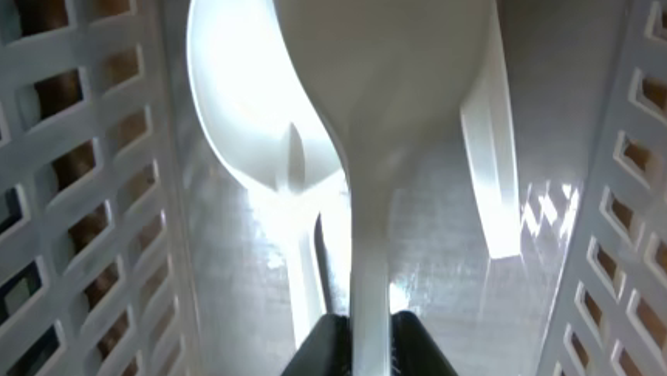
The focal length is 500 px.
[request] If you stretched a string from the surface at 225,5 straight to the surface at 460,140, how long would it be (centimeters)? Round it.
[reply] 6 centimeters
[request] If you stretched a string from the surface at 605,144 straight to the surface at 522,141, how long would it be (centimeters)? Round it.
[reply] 2 centimeters
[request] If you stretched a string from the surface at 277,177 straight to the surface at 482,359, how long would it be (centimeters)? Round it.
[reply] 9 centimeters
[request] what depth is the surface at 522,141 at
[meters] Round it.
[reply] 0.12 meters
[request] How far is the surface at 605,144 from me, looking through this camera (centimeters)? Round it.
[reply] 11 centimeters
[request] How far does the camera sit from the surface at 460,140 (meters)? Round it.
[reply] 0.12 meters
